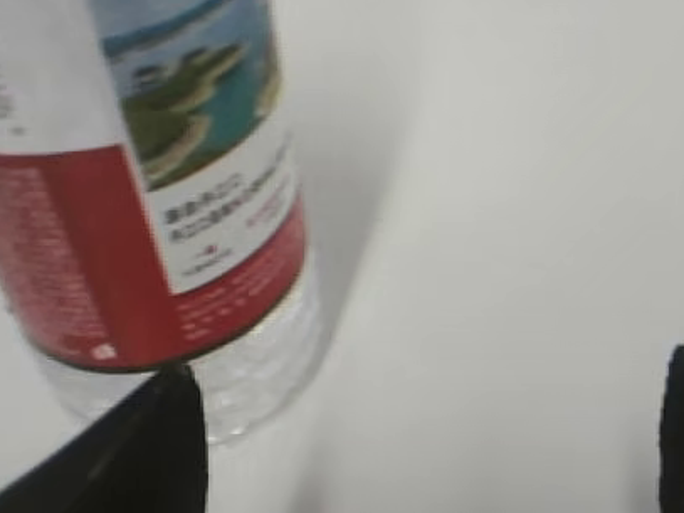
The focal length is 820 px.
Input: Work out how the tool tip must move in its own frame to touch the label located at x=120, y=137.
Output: Left by 48 millimetres / up by 35 millimetres / forward by 25 millimetres
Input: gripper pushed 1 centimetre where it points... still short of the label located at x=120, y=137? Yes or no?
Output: Yes
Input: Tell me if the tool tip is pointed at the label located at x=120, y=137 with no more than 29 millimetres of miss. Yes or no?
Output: No
